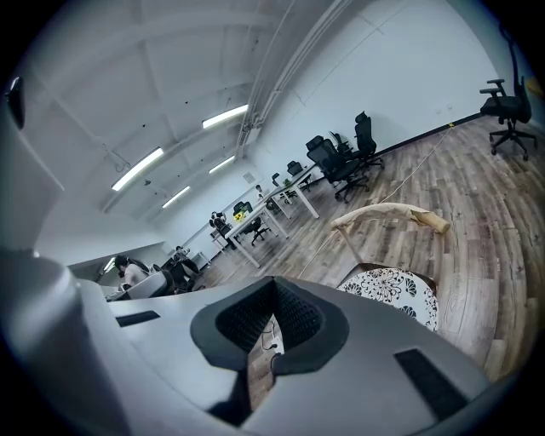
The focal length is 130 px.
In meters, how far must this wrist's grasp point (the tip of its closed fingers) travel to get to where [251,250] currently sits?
3.234

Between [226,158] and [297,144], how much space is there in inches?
112.83

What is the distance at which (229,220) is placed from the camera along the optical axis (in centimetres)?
538.6

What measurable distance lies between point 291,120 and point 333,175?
258.3 centimetres

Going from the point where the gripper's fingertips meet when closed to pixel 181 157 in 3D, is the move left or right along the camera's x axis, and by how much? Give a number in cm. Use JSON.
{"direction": "left", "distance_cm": 290.1}

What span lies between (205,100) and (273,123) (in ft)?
7.587

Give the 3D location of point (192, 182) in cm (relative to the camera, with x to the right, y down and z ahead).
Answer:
(-342.2, -127.8, 485.7)

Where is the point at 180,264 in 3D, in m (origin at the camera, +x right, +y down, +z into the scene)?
(-2.331, 1.283, 2.669)

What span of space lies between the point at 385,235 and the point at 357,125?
2.478 m

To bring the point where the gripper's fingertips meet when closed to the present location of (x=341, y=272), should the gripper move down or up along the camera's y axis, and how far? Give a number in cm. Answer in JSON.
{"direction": "down", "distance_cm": 48.5}

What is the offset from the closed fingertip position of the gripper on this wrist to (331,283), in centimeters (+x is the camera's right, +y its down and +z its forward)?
(51.3, 57.1, 88.6)

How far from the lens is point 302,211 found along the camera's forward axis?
3004 millimetres

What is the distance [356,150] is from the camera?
2.654 metres

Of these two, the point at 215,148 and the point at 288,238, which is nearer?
the point at 288,238

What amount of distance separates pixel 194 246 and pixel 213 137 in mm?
4355

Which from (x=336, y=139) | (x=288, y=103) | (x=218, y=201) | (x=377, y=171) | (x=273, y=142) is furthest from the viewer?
(x=218, y=201)

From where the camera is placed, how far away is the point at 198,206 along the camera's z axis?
16.639ft

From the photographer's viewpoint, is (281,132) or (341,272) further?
(281,132)

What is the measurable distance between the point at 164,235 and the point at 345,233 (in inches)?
250.91

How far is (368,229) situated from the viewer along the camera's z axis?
1.167 m

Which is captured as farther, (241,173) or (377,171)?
(241,173)

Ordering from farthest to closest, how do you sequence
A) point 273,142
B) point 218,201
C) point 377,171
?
point 218,201
point 273,142
point 377,171

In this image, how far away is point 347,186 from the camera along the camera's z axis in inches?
79.50

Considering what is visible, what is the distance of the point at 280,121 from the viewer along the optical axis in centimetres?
365.7

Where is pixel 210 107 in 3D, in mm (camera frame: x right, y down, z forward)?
(-1645, -2744, 2608)

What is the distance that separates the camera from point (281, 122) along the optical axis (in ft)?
12.024

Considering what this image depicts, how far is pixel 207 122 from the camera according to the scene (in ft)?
7.219
